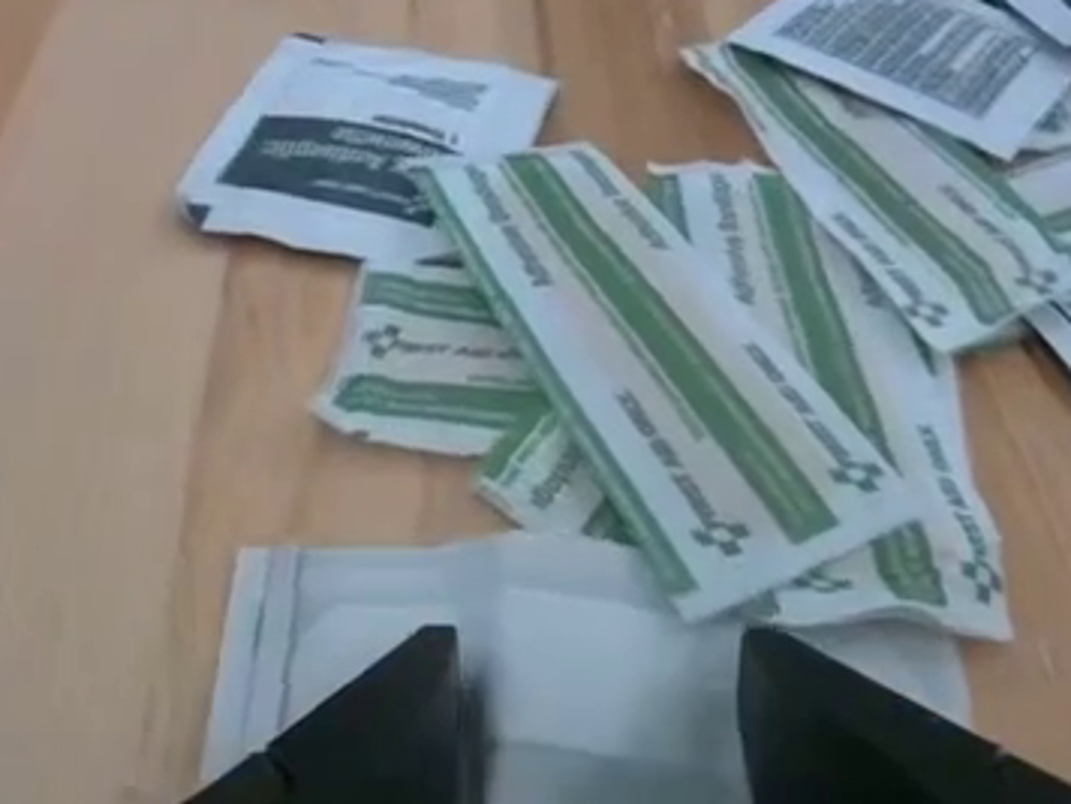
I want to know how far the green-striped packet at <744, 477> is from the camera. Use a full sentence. From where the picture was taken, the green-striped packet at <744, 477> is about 10.7 cm away.
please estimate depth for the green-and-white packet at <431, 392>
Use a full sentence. Seen from the camera, the green-and-white packet at <431, 392> lies at a depth of 11.7 cm.
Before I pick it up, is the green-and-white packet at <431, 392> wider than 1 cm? Yep.
